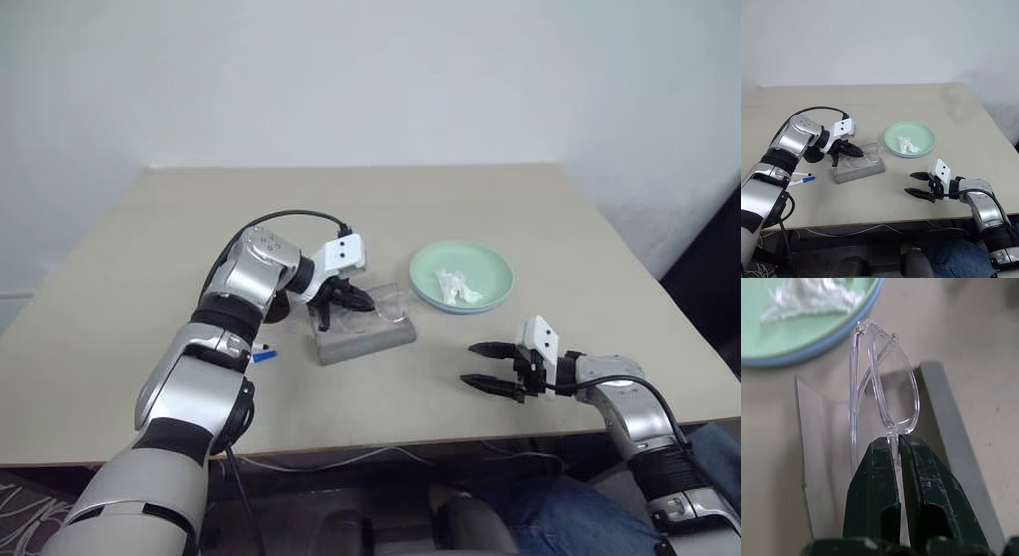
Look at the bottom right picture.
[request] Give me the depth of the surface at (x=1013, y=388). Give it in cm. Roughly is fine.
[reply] 18 cm
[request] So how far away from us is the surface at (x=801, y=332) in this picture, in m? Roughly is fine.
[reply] 0.20 m
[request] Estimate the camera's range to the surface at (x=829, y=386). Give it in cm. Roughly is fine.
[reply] 18 cm
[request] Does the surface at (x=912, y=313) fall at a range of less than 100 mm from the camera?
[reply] No
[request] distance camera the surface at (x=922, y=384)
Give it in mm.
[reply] 146 mm
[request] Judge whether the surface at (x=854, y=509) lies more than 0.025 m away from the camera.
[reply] Yes
